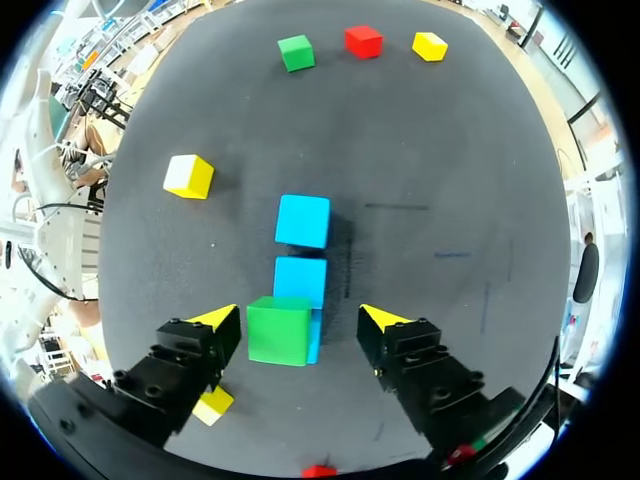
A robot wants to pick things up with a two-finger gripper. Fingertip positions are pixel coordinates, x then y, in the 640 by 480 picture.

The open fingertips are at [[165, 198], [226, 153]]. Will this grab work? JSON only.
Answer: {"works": true}

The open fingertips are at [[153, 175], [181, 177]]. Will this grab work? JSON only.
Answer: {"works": false, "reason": "finger_hits_object"}

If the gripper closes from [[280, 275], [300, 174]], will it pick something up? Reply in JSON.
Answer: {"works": false, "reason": "blocked"}

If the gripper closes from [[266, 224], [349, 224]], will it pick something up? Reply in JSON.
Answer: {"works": true}

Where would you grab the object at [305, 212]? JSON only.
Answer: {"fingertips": [[271, 221], [345, 231]]}

